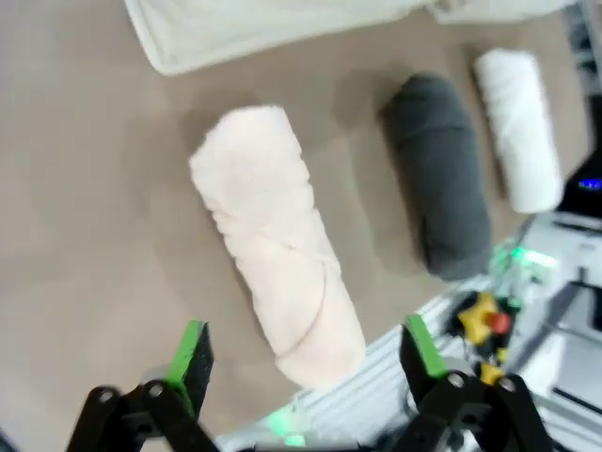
The distance from the camera to the pale pink towel near (278, 240) is 22.1 cm.
For point (413, 72) versus point (181, 121), the deeper object is point (413, 72).
Going straight from point (413, 72) to point (51, 136) covers 35.6 cm.
The distance between the lens and point (437, 247) is 32.8 cm.
The camera is separated from point (131, 168) by 23.6 cm.
A string stretched from the pale pink towel near (278, 240) to point (132, 150) would measure 13.3 cm.
The depth of point (132, 150) is 23.4 cm.
The camera's distance to point (51, 136) comes out to 20.4 cm.
